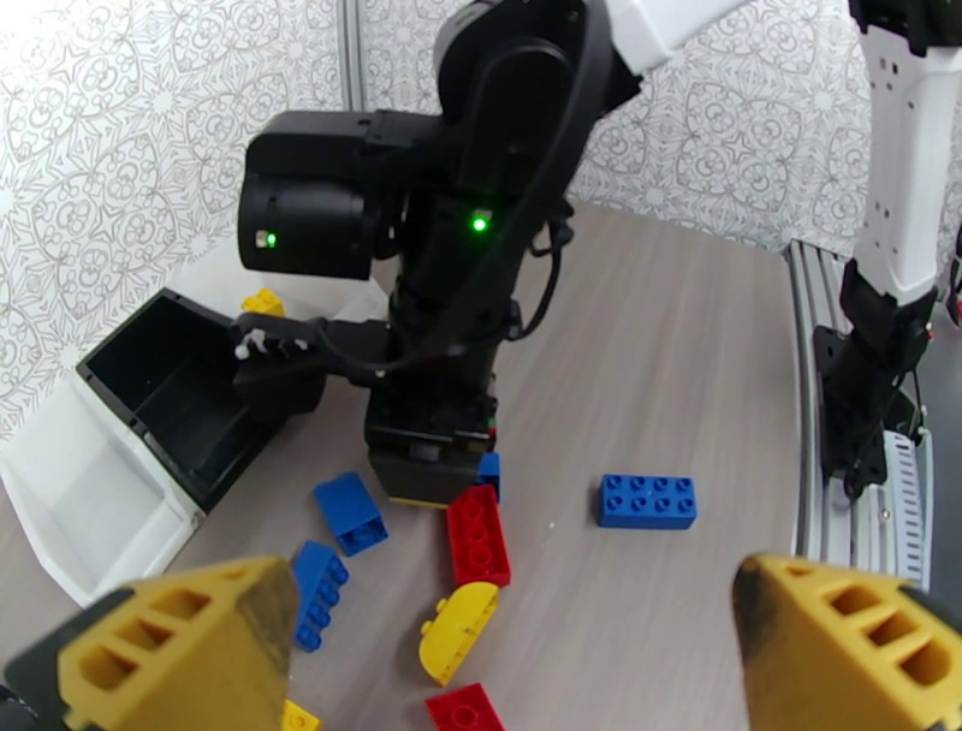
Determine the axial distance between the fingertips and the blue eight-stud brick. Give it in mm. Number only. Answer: 165
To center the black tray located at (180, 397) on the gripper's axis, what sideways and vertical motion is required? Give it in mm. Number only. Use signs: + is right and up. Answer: -294, -127
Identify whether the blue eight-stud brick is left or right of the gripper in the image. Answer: right
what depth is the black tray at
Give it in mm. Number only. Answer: 377
